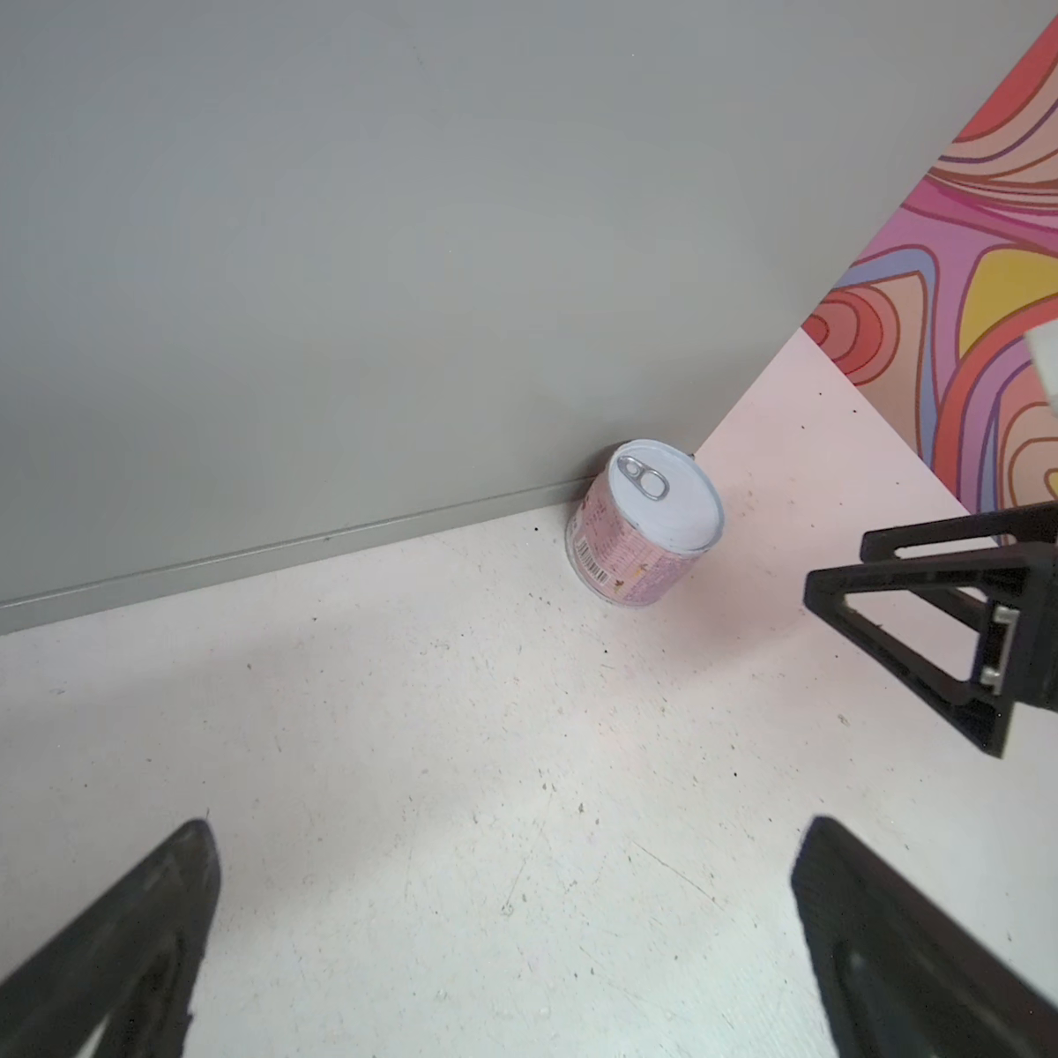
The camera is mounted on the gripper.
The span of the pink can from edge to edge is 9.4 cm.
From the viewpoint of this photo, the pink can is 32.8 cm away.
